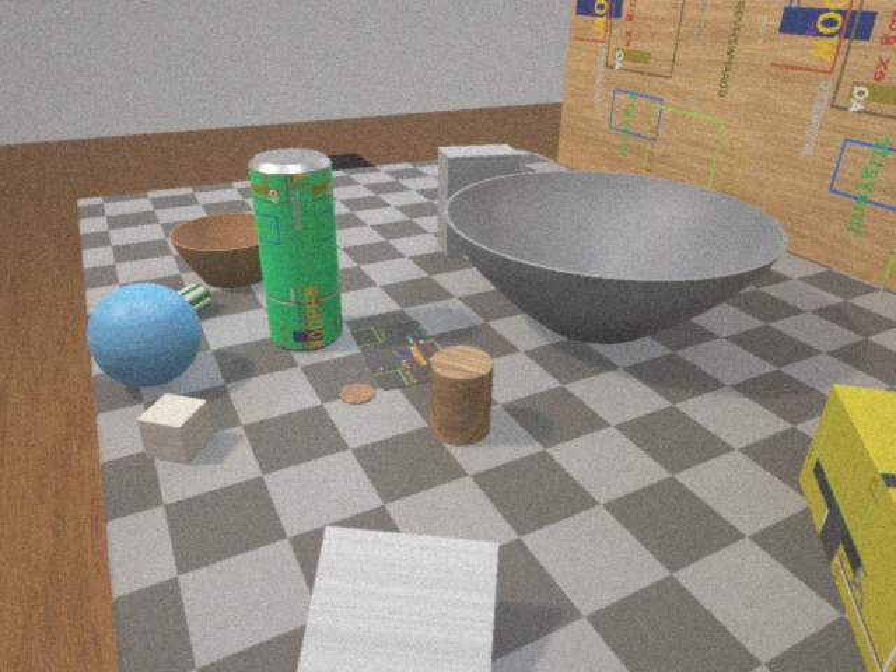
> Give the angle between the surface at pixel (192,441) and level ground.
90 degrees
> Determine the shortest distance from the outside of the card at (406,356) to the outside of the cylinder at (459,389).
3.6cm
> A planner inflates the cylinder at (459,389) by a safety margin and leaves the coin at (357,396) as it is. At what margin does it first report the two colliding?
4.5cm
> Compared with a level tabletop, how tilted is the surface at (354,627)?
31 degrees
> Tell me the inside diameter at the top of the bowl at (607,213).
23.9cm
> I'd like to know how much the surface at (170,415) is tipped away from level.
0 degrees
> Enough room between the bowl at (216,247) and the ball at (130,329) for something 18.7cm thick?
no
